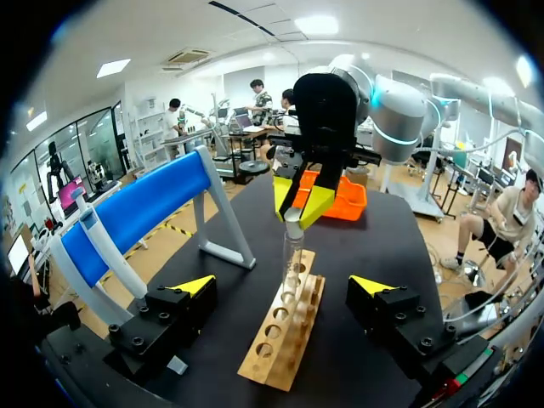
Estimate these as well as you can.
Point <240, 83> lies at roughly 475 centimetres from the camera.
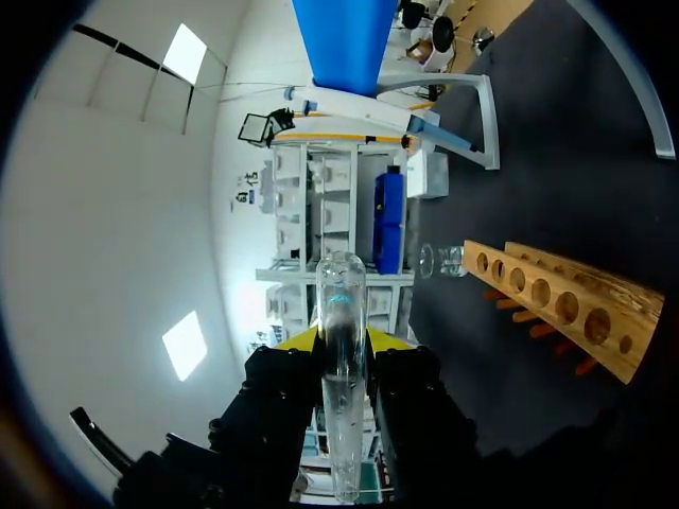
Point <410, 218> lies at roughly 200 centimetres from the camera.
